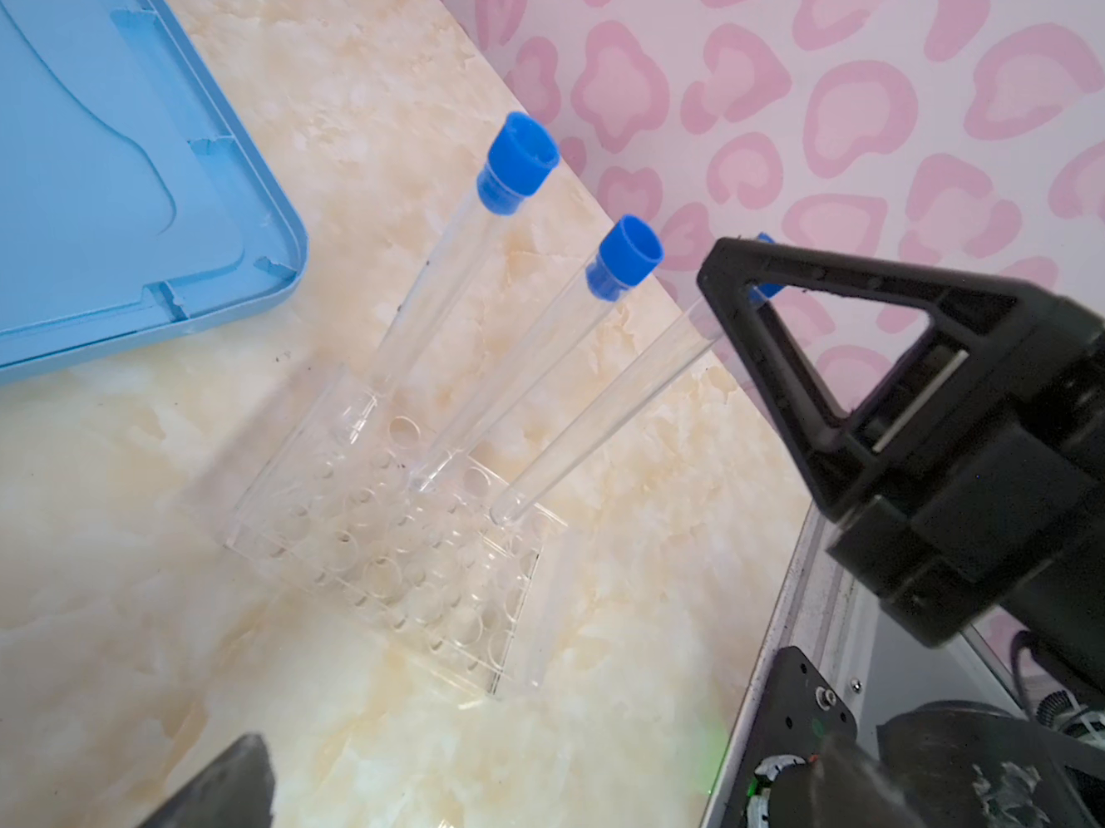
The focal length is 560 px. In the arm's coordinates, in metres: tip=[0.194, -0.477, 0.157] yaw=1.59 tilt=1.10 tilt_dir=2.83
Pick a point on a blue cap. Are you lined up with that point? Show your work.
Blue cap: pixel (522, 155)
Where the gripper would land if it went straight down: (310, 792)
Error right in the picture: about -0.014 m, ignoring height (the point only appears right of the landing spot because of the viewpoint)
Error up in the picture: about 0.123 m
Picture right, in the arm's axes = (cos(yaw), sin(yaw)) = (cos(1.59), sin(1.59)) = (-0.019, 1.000)
Picture up, in the arm's axes = (-sin(yaw), cos(yaw)) = (-1.000, -0.019)
Move = error right * picture right + error up * picture up = -0.014 * (-0.019, 1.000) + 0.123 * (-1.000, -0.019) = (-0.123, -0.016) m
Goal = tip + move = (0.194, -0.477) + (-0.123, -0.016) = (0.071, -0.493) m
Length of the move = sqrt((-0.123)^2 + (-0.016)^2) = 0.124 m
Lined up (within 0.02 m)? 0.124 >= 0.02, so no
